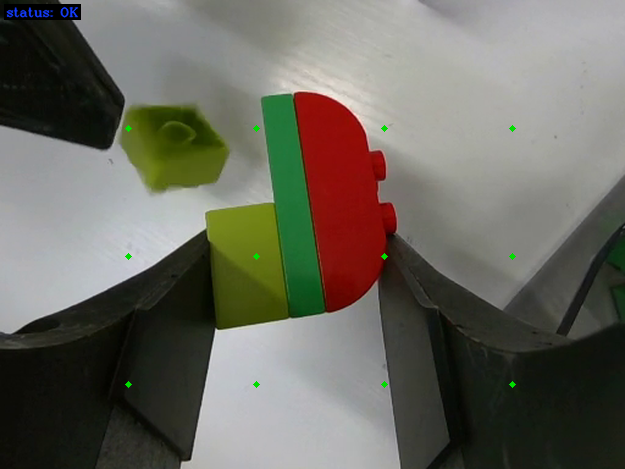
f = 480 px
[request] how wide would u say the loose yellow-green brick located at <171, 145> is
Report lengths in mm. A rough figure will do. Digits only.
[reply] 44
